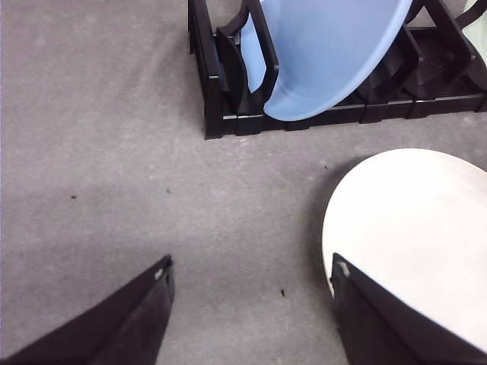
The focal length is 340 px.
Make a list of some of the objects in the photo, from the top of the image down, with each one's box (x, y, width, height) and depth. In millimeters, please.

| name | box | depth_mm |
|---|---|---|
| black dish rack | [188, 0, 299, 139] | 398 |
| white plate | [240, 0, 172, 121] | 287 |
| white plate | [323, 149, 164, 202] | 311 |

